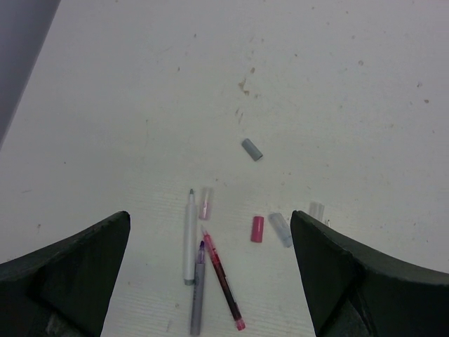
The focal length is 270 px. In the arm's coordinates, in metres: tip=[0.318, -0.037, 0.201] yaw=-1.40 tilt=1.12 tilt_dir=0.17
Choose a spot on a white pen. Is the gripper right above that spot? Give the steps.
White pen: at (189, 239)
Going straight down, the gripper lands at: (219, 233)
Gap right in the image ≈ -0.035 m
Gap up in the image ≈ -0.007 m
Image right, in the arm's axes = (cos(yaw), sin(yaw)) = (cos(-1.40), sin(-1.40)) = (0.170, -0.985)
Image up, in the arm's axes = (-sin(yaw), cos(yaw)) = (0.985, 0.170)
Move = gap right * image right + gap up * image up = -0.035 * (0.170, -0.985) + (-0.007) * (0.985, 0.170) = (-0.013, 0.033) m
Goal = tip + move = (0.318, -0.037) + (-0.013, 0.033) = (0.305, -0.004) m
Distance to move = sqrt((-0.013)^2 + 0.033^2) = 0.035 m
Lined up (within 0.02 m)? 0.035 >= 0.02, so no
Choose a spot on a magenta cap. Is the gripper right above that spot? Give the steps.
Magenta cap: at (257, 229)
Going straight down, the gripper lands at: (219, 233)
Gap right in the image ≈ 0.046 m
Gap up in the image ≈ 0.005 m
Image right, in the arm's axes = (cos(yaw), sin(yaw)) = (cos(-1.40), sin(-1.40)) = (0.170, -0.985)
Image up, in the arm's axes = (-sin(yaw), cos(yaw)) = (0.985, 0.170)
Move = gap right * image right + gap up * image up = 0.046 * (0.170, -0.985) + 0.005 * (0.985, 0.170) = (0.013, -0.044) m
Goal = tip + move = (0.318, -0.037) + (0.013, -0.044) = (0.331, -0.081) m
Distance to move = sqrt(0.013^2 + (-0.044)^2) = 0.046 m
Lined up (within 0.02 m)? 0.046 >= 0.02, so no
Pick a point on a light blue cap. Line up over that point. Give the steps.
Light blue cap: at (280, 229)
Going straight down, the gripper lands at: (219, 233)
Gap right in the image ≈ 0.074 m
Gap up in the image ≈ 0.006 m
Image right, in the arm's axes = (cos(yaw), sin(yaw)) = (cos(-1.40), sin(-1.40)) = (0.170, -0.985)
Image up, in the arm's axes = (-sin(yaw), cos(yaw)) = (0.985, 0.170)
Move = gap right * image right + gap up * image up = 0.074 * (0.170, -0.985) + 0.006 * (0.985, 0.170) = (0.018, -0.072) m
Goal = tip + move = (0.318, -0.037) + (0.018, -0.072) = (0.336, -0.109) m
Distance to move = sqrt(0.018^2 + (-0.072)^2) = 0.074 m
Already lined up (within 0.02 m)? 0.074 >= 0.02, so no
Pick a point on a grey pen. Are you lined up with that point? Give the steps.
Grey pen: at (198, 295)
Going straight down, the gripper lands at: (219, 233)
Gap right in the image ≈ -0.022 m
Gap up in the image ≈ -0.068 m
Image right, in the arm's axes = (cos(yaw), sin(yaw)) = (cos(-1.40), sin(-1.40)) = (0.170, -0.985)
Image up, in the arm's axes = (-sin(yaw), cos(yaw)) = (0.985, 0.170)
Move = gap right * image right + gap up * image up = -0.022 * (0.170, -0.985) + (-0.068) * (0.985, 0.170) = (-0.071, 0.010) m
Goal = tip + move = (0.318, -0.037) + (-0.071, 0.010) = (0.247, -0.027) m
Distance to move = sqrt((-0.071)^2 + 0.010^2) = 0.072 m
Lined up (within 0.02 m)? 0.072 >= 0.02, so no
